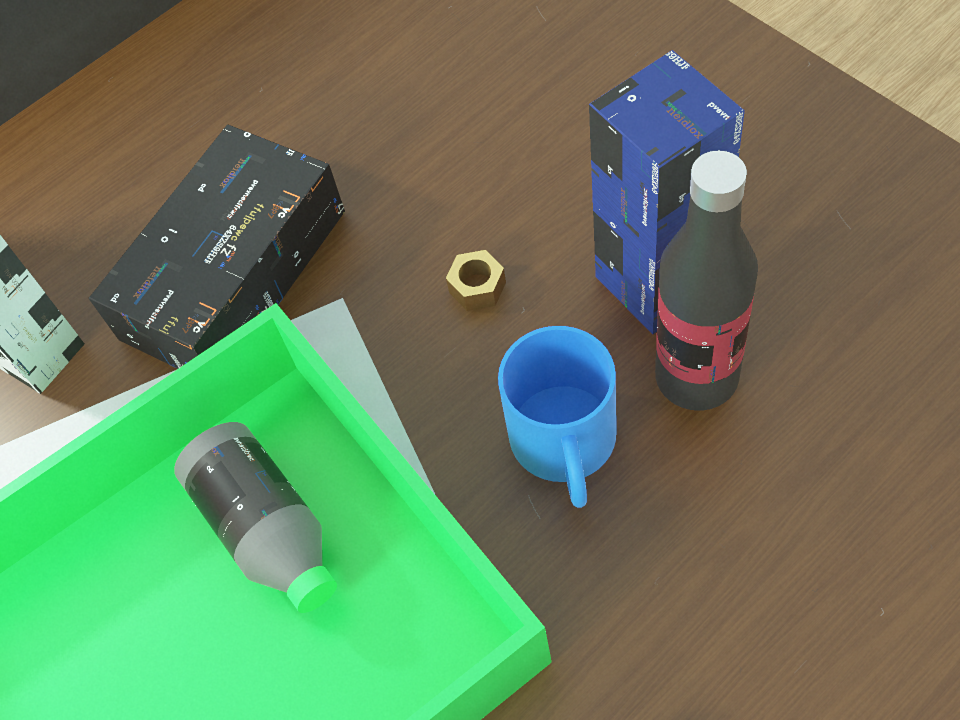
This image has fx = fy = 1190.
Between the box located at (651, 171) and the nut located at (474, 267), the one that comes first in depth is the box.
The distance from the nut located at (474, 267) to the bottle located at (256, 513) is 26.2 centimeters.
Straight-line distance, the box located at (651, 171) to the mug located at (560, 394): 20.0 centimeters.
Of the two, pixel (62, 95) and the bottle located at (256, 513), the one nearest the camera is the bottle located at (256, 513).
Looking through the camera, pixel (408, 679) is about 76.8 centimeters away.
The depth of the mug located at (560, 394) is 85.8 centimeters.
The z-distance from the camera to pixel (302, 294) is 93.0 centimeters.
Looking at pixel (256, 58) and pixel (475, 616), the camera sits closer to pixel (475, 616).
